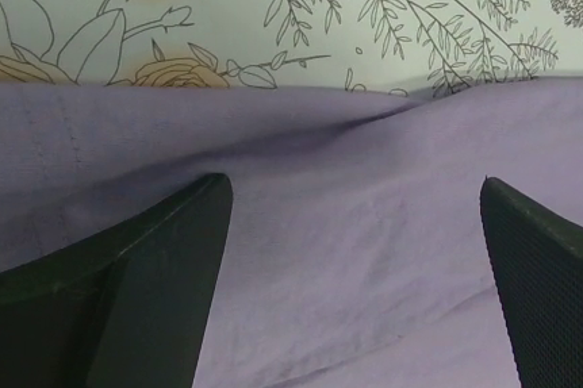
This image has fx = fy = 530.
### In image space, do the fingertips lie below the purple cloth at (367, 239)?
No.

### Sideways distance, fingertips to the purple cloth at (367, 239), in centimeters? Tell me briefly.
Roughly 0.5 cm right for the purple cloth at (367, 239).

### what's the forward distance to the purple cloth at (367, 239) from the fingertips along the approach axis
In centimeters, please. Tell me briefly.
Approx. 0.8 cm.

